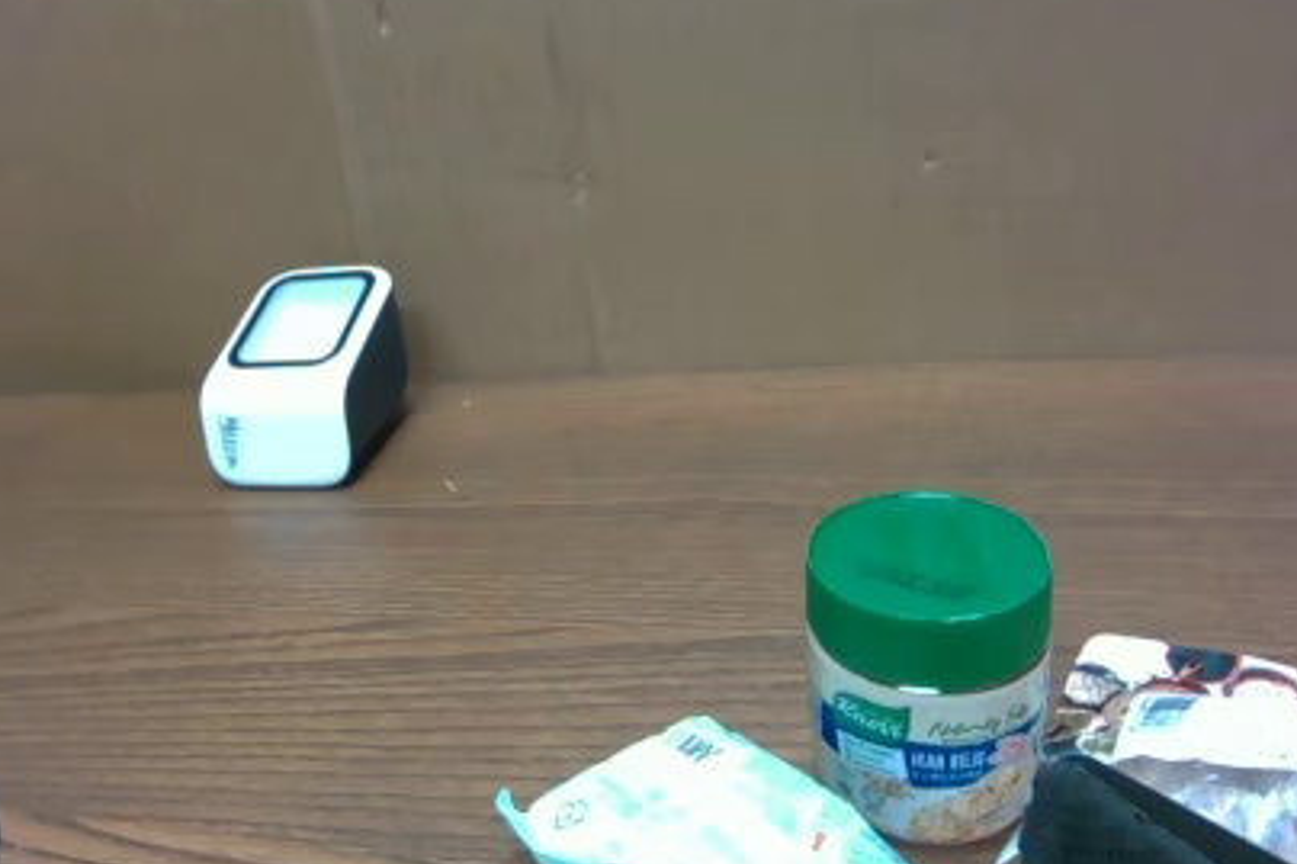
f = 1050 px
(1) Does the green-lidded jar come before or after the image centre in a left-to-right scan?
Solution: After.
(2) To look directly at the green-lidded jar, should a person facing the camera head-on turn right or left?
Solution: Left.
